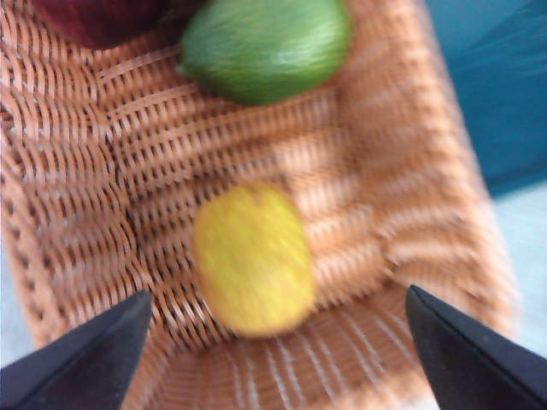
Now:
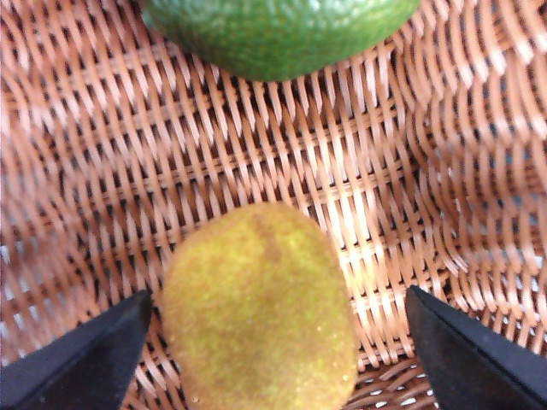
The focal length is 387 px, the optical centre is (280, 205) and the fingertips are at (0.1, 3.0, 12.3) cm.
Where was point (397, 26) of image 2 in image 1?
[334, 73]
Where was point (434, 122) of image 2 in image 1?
[367, 131]
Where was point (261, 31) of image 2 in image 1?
[251, 75]
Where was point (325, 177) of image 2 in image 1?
[297, 172]
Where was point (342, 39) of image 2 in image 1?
[300, 80]
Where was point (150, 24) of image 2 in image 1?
[183, 72]
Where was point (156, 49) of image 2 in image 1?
[182, 88]
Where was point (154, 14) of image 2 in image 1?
[187, 66]
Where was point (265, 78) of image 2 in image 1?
[254, 104]
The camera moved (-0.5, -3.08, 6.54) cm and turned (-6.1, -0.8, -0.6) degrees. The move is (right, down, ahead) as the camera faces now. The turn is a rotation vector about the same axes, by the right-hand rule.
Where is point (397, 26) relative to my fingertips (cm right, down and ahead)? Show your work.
Same point in image 1: (334, 73)
Lens distortion: small
Without the rotation = (334, 73) rotated by (6.1, 0.8, 0.6) degrees = (344, 25)
Disparity in x = 344 - 397 = -53 px
Pixels from centre = 344 - 280 = 64 px
Depth = (focal length * move right - pixels from centre * move ahead) / disparity = (387 * (-0.5) - 64 * 6.54) / (-53) = (-193.5 - 418.56) / (-53) = -612.06 / (-53) = 11.5 cm
Right of the camera = (x - centre x) * depth / focal length = (397 - 280) * 11.5 / 387 = 3.5 cm
Down from the camera = (y - centre y) * depth / focal length = (26 - 205) * 11.5 / 387 = -5.3 cm
From the fingertips = (right, down, depth) - fingertips = (3.5, -5.3, 11.5) - (0.1, 3.0, 12.3) = (3.4, -8.3, -0.8) cm
If I closed now, would that point be between the fingertips? no
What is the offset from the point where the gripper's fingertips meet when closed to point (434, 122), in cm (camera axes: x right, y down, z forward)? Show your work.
Same point in image 1: (367, 131)
Lens distortion: small
Without the rotation = (367, 131) rotated by (6.1, 0.8, 0.6) degrees = (376, 88)
Disparity in x = 376 - 434 = -58 px
Pixels from centre = 376 - 280 = 96 px
Depth = (focal length * move right - pixels from centre * move ahead) / disparity = (387 * (-0.5) - 96 * 6.54) / (-58) = (-193.5 - 627.84) / (-58) = -821.34 / (-58) = 14.2 cm
Right of the camera = (x - centre x) * depth / focal length = (434 - 280) * 14.2 / 387 = 5.7 cm
Down from the camera = (y - centre y) * depth / focal length = (122 - 205) * 14.2 / 387 = -3.0 cm
From the fingertips = (right, down, depth) - fingertips = (5.7, -3.0, 14.2) - (0.1, 3.0, 12.3) = (5.6, -6.0, 1.9) cm
If I closed now, would that point be between the fingertips? no
